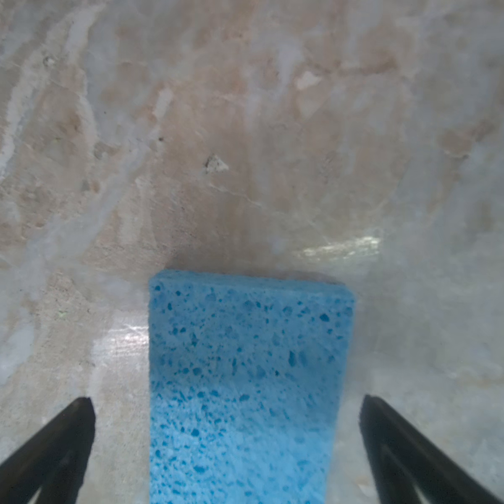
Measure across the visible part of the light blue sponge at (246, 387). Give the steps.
Actual span ≈ 7.5 cm
Opposite edges: (150, 387), (341, 387)
Span in the image = 341 - 150 = 191 px
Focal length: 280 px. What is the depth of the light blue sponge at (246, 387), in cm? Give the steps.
Distance from the camera = focal length * actual span / span in the image = 280 * 7.5 / 191 = 11.0 cm
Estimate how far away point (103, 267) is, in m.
0.12
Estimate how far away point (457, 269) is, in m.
0.11
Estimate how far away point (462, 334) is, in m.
0.11
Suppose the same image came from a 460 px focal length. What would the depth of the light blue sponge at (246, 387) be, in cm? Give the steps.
Distance from the camera = focal length * actual span / span in the image = 460 * 7.5 / 191 = 18.1 cm
